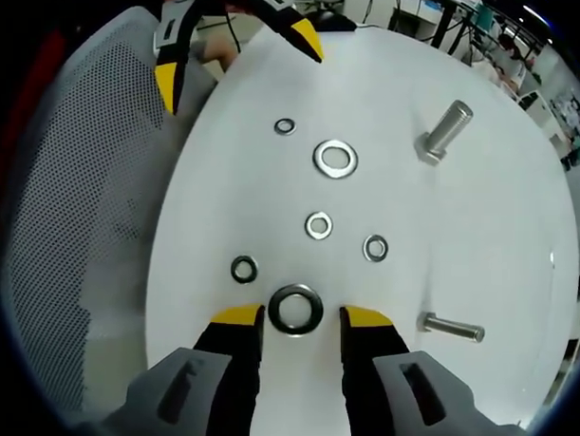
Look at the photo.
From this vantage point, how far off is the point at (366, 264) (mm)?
127 millimetres.
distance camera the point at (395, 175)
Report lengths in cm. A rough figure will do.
15 centimetres.
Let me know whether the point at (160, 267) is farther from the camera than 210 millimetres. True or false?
False.
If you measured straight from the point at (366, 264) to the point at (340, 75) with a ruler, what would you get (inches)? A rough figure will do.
8 inches.
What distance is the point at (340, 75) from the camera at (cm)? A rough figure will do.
18 centimetres.
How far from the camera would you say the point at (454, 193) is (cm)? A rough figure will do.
14 centimetres.
